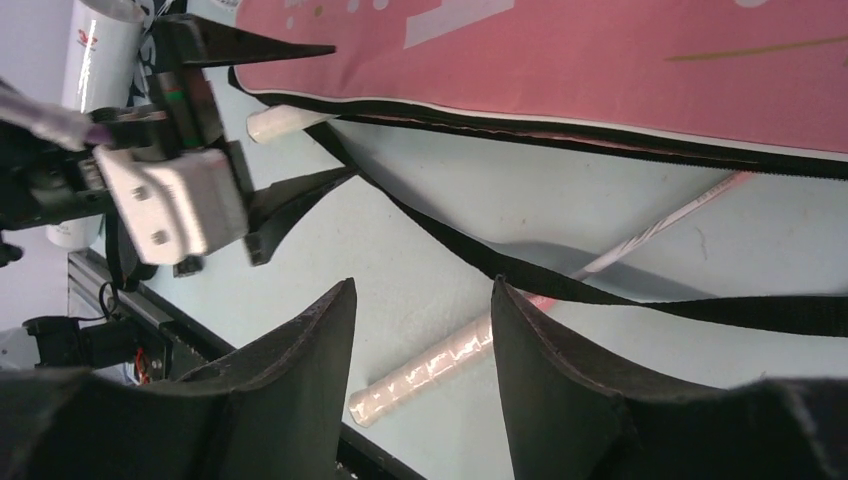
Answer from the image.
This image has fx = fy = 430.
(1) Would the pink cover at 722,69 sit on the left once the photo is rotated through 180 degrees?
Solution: Yes.
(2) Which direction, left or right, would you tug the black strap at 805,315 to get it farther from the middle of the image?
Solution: Right.
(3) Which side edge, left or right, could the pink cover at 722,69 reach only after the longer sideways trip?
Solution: Left.
